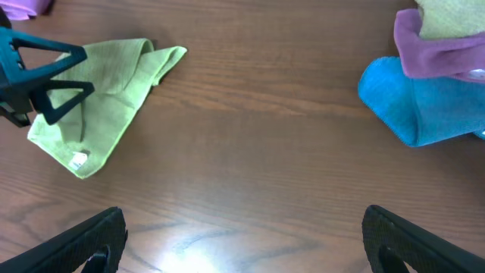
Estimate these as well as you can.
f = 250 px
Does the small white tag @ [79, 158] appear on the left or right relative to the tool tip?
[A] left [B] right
A
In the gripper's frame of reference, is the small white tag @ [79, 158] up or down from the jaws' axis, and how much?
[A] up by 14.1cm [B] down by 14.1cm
B
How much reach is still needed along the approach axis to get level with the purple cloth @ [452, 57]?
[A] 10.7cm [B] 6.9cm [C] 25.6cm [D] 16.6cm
C
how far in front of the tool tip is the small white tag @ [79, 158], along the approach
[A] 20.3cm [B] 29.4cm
B
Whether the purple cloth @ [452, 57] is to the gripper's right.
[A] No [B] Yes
B
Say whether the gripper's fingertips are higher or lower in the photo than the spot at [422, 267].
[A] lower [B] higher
B
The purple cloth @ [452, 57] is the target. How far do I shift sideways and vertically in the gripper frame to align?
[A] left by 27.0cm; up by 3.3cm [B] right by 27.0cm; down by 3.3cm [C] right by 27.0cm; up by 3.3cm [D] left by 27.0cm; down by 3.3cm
C
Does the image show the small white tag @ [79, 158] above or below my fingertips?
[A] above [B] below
A
